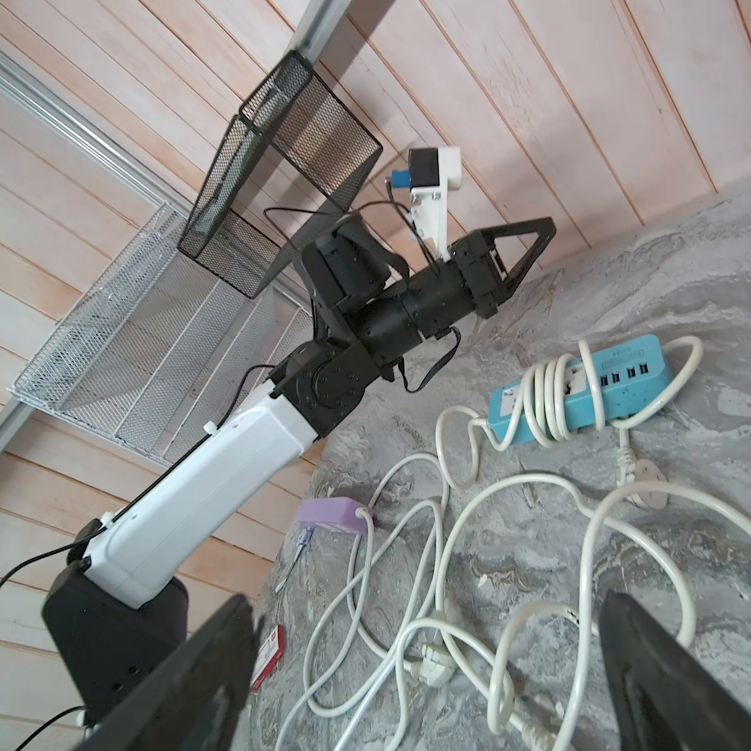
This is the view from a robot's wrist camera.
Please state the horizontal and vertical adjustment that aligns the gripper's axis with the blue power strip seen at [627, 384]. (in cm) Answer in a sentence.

Move the gripper 15.5 cm to the right and 7.1 cm down.

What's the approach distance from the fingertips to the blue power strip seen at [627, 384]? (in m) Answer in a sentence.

Only counting the approach direction, the blue power strip seen at [627, 384] is forward of the fingertip plane by 0.244 m.

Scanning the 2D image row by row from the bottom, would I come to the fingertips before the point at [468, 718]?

No.

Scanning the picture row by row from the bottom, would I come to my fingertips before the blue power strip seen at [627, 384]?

Yes.

